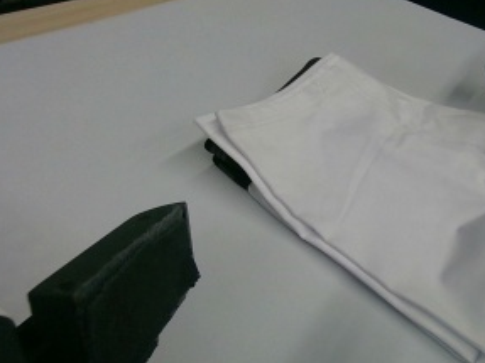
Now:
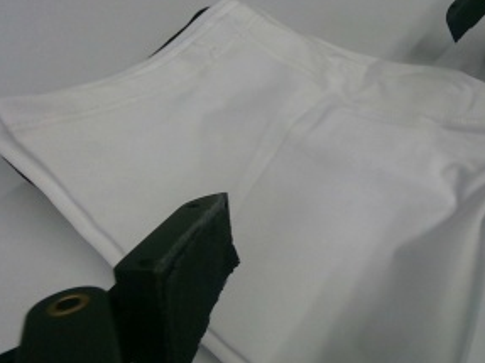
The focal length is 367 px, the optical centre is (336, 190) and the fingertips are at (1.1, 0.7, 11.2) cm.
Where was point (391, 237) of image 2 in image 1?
[454, 219]
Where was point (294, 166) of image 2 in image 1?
[387, 170]
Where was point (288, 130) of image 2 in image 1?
[380, 147]
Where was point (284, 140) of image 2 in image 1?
[378, 153]
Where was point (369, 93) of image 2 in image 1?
[428, 126]
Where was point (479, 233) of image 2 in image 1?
out of view
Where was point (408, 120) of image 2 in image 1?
[458, 146]
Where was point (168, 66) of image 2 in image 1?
[296, 97]
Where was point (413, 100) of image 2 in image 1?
[460, 133]
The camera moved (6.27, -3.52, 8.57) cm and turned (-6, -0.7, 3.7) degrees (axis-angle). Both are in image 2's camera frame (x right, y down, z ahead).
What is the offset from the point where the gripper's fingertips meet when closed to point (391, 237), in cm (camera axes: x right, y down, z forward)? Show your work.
Same point in image 1: (454, 219)
Lens distortion: small
With the camera's turn undone = (454, 219) rotated by (6, 0.7, -3.7) degrees = (459, 173)
Parallax in x = 459 - 391 = 68 px
Pixels from centre = 459 - 336 = 123 px
Depth = (focal length × move right - pixels from centre × move ahead) / parallax = (367 × 6.27 - 123 × 8.57) / 68 = (2301.09 - 1054.11) / 68 = 1246.98 / 68 = 18.3 cm
Right of the camera = (x - centre x) × depth / focal length = (391 - 336) × 18.3 / 367 = 2.7 cm
Down from the camera = (y - centre y) × depth / focal length = (237 - 190) × 18.3 / 367 = 2.3 cm
From the fingertips = (right, down, depth) - fingertips = (2.7, 2.3, 18.3) - (1.1, 0.7, 11.2) = (1.6, 1.6, 7.1) cm
Between the fingers? no
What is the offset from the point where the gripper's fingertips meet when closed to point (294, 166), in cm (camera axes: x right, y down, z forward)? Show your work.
Same point in image 1: (387, 170)
Lens distortion: small
With the camera's turn undone = (387, 170) rotated by (6, 0.7, -3.7) degrees = (390, 128)
Parallax in x = 390 - 294 = 96 px
Pixels from centre = 390 - 336 = 54 px
Depth = (focal length × move right - pixels from centre × move ahead) / parallax = (367 × 6.27 - 54 × 8.57) / 96 = (2301.09 - 462.78) / 96 = 1838.31 / 96 = 19.1 cm
Right of the camera = (x - centre x) × depth / focal length = (294 - 336) × 19.1 / 367 = -2.2 cm
Down from the camera = (y - centre y) × depth / focal length = (166 - 190) × 19.1 / 367 = -1.2 cm
From the fingertips = (right, down, depth) - fingertips = (-2.2, -1.2, 19.1) - (1.1, 0.7, 11.2) = (-3.3, -1.9, 7.9) cm
Between the fingers? no
